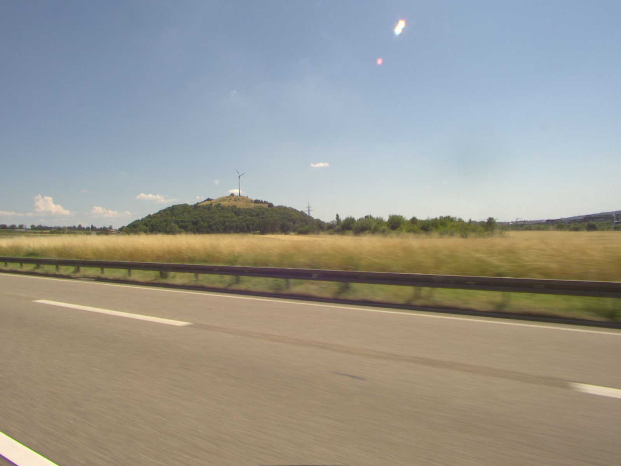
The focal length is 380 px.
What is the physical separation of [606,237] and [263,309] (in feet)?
40.9

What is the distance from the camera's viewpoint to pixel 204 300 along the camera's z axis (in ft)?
34.5

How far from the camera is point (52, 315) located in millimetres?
8057

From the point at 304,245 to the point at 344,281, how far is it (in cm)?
591

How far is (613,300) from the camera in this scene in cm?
795

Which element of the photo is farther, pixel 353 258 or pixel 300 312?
pixel 353 258

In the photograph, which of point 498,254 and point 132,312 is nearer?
point 132,312

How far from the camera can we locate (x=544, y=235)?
13.6 metres

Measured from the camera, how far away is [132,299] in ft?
34.8

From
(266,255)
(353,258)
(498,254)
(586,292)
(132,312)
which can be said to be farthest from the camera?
(266,255)

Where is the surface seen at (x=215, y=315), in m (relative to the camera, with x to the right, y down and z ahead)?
(-2.07, 1.72, 8.19)

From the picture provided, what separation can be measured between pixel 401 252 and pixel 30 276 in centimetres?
1689

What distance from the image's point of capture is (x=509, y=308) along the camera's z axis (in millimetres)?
8477

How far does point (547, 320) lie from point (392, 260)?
6.09 meters

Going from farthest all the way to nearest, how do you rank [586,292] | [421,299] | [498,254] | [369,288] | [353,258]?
[353,258]
[498,254]
[369,288]
[421,299]
[586,292]

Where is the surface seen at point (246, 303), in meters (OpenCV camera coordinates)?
(-1.69, 1.78, 9.99)

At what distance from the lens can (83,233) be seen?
25034 millimetres

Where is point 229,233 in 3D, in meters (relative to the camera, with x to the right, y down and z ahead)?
(-4.17, 0.04, 19.59)

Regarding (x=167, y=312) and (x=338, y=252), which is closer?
(x=167, y=312)

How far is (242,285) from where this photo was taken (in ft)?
41.0

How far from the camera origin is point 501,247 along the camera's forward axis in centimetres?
1218

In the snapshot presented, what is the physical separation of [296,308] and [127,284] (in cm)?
870

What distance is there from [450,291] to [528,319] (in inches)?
98.3
